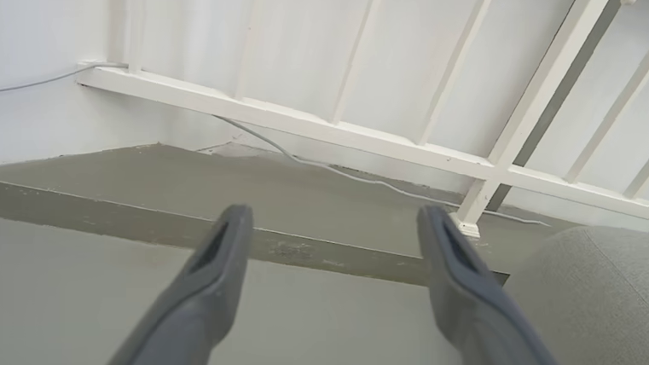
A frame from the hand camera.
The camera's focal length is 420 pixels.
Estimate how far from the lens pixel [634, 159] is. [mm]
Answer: ~1036 millimeters
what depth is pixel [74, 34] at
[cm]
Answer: ~66.9 centimeters
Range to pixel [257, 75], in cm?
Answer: ~98.2 centimeters
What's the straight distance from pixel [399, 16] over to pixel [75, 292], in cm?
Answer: ~85.0 centimeters
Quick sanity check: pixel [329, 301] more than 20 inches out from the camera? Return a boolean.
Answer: true
